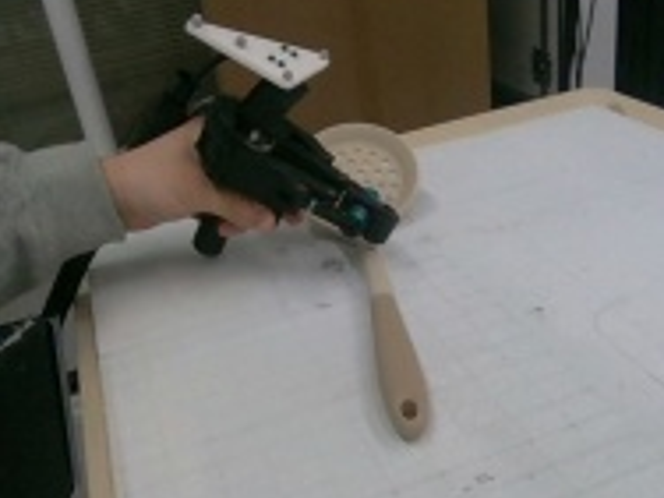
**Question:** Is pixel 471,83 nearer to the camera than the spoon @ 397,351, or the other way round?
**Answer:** spoon @ 397,351

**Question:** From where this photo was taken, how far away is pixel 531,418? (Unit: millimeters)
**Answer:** 371

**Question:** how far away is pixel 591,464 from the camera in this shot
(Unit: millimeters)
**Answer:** 338

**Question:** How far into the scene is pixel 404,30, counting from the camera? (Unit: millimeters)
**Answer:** 2167

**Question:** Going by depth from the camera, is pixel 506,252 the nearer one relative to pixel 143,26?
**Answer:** yes

